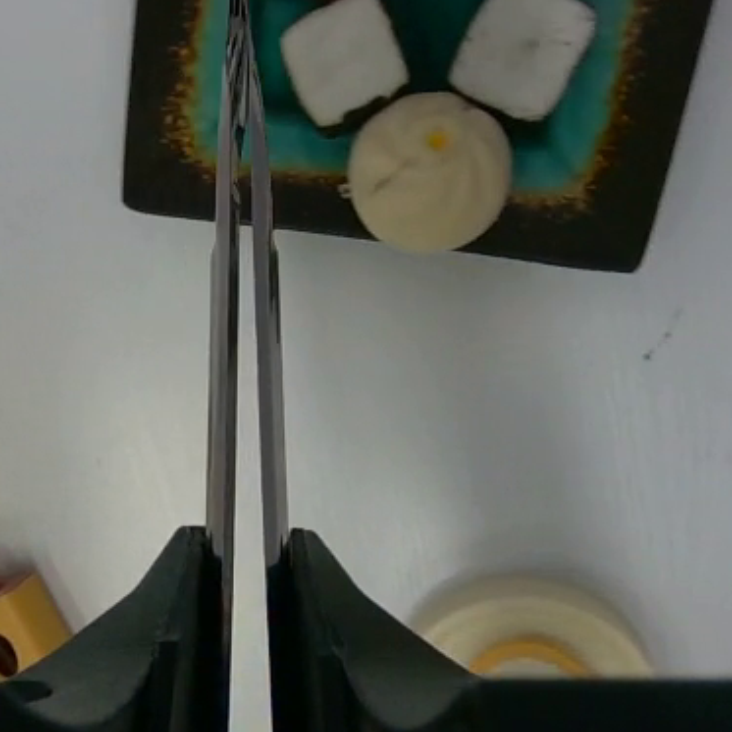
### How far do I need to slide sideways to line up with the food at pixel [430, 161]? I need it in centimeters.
Roughly 6.2 centimeters right for the food at pixel [430, 161].

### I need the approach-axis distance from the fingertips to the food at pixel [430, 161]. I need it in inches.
Around 6.5 inches to go.

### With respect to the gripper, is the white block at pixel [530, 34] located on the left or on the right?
right

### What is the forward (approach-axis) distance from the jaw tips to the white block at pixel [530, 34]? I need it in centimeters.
Approximately 19.7 centimeters.

